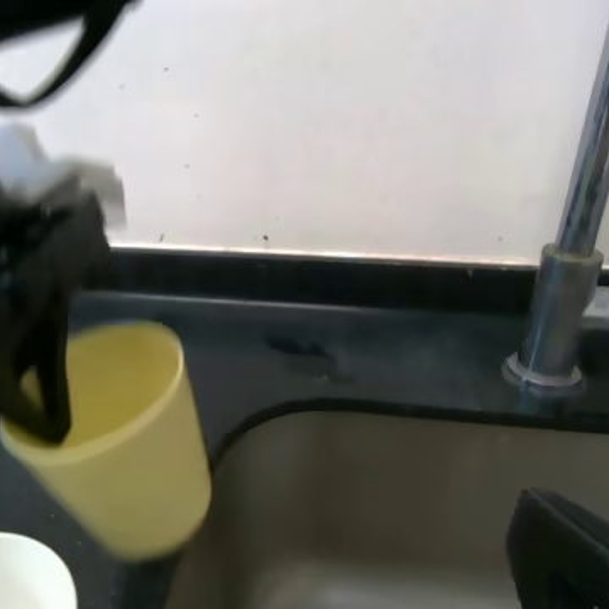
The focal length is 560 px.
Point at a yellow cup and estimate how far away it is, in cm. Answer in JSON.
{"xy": [126, 472], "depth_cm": 21.8}
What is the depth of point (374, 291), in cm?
50.0
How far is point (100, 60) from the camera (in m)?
0.470
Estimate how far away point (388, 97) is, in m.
0.441
